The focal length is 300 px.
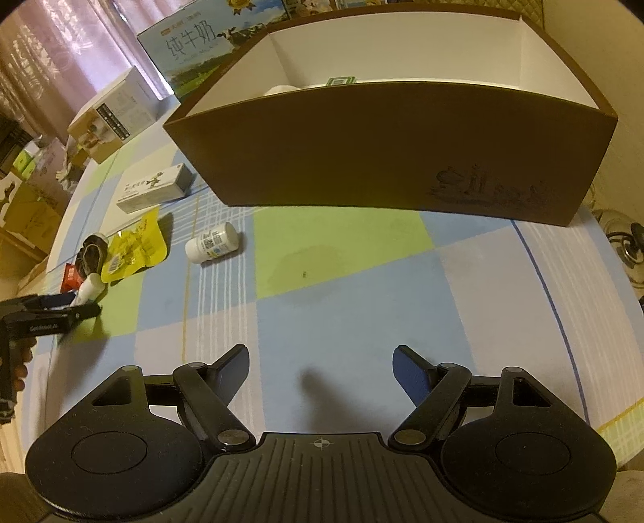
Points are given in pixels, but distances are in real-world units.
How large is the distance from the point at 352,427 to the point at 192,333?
0.158 meters

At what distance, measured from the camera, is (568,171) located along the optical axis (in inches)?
5.69

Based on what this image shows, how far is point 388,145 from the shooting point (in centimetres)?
18.6

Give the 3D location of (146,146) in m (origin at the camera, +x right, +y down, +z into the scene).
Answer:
(-0.340, -0.258, 0.474)

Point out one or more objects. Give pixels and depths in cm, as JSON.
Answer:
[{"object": "brown box", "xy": [395, 149], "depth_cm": 18.7}, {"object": "bottle", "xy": [212, 242], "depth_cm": 25.8}, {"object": "milk carton box", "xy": [201, 44], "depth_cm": 41.4}, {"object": "tube", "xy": [89, 288], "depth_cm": 29.6}]

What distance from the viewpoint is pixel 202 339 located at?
0.242 meters

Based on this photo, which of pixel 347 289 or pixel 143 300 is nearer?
pixel 347 289

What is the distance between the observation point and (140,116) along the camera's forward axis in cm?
49.3

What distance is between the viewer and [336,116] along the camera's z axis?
0.569 feet

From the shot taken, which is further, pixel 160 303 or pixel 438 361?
pixel 160 303

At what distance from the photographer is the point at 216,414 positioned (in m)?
0.066

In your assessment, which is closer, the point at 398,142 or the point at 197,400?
the point at 197,400

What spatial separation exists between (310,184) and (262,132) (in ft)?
0.209

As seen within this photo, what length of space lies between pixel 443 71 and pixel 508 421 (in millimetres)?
418

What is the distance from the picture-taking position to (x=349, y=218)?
0.257m

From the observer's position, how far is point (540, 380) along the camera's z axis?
0.502ft

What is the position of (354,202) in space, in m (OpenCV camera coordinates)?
(0.029, -0.066, 0.254)

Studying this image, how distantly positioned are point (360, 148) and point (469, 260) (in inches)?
4.53
